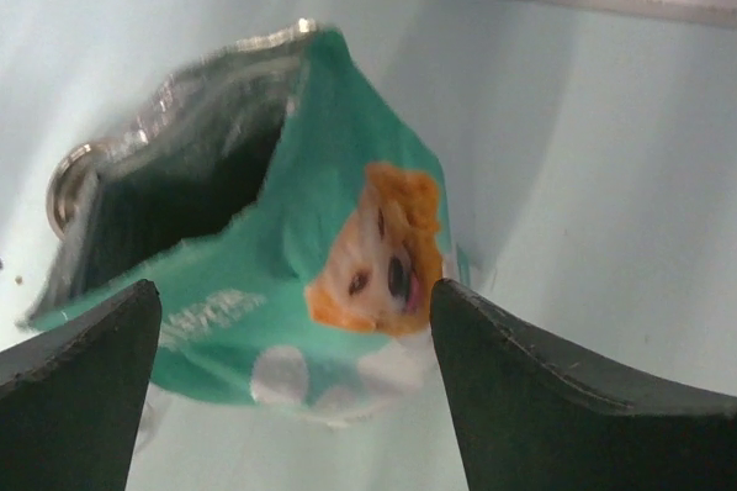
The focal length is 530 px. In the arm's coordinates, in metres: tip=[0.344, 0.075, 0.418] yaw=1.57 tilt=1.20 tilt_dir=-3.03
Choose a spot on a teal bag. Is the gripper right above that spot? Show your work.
Teal bag: at (281, 163)
Spot straight below the gripper: (376, 338)
Error right in the image ~ -0.018 m
Error up in the image ~ 0.058 m
Image right, in the arm's axes = (cos(yaw), sin(yaw)) = (cos(1.57), sin(1.57)) = (0.001, 1.000)
Image up, in the arm's axes = (-sin(yaw), cos(yaw)) = (-1.000, 0.001)
Move = error right * image right + error up * image up = -0.018 * (0.001, 1.000) + 0.058 * (-1.000, 0.001) = (-0.058, -0.018) m
Goal = tip + move = (0.344, 0.075) + (-0.058, -0.018) = (0.286, 0.057) m
Length of the move = sqrt((-0.058)**2 + (-0.018)**2) = 0.061 m
Lined up (within 0.02 m)? 0.061 >= 0.02, so no
